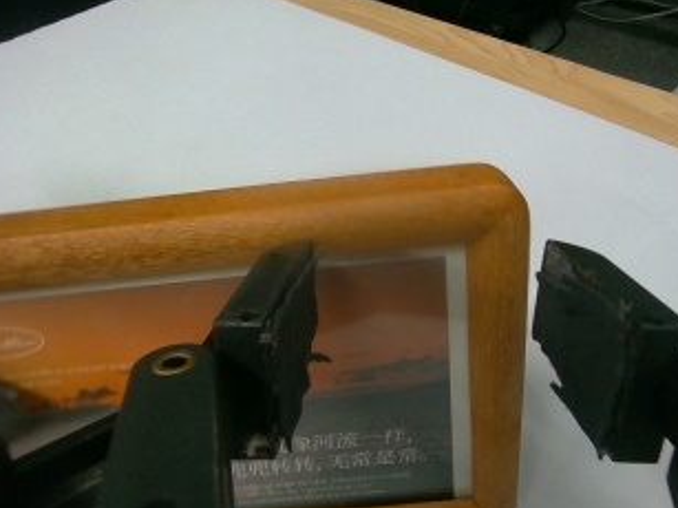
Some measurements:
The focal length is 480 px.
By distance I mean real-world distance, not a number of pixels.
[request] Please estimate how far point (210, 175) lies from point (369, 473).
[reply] I'd say 23.0 centimeters.
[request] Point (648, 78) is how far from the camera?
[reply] 138.0 centimeters from the camera.
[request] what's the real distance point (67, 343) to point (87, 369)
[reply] Looks like 0.8 centimeters.
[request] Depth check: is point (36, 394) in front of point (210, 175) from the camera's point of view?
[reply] Yep
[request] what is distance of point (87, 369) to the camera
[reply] 11.8 centimeters, roughly.
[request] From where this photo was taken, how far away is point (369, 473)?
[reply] Point (369, 473) sits about 13.4 centimeters away.
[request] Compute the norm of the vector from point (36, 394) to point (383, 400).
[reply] My estimate is 8.4 centimeters.
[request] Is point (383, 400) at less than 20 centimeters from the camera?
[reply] Yep
